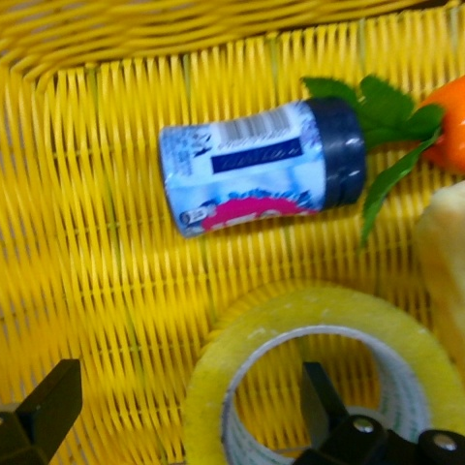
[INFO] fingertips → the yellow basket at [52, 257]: 9 cm
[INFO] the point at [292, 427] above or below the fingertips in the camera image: Below
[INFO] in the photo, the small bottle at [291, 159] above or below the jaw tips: Above
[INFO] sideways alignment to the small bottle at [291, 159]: Right by 4 cm
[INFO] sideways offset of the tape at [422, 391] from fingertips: Right by 9 cm
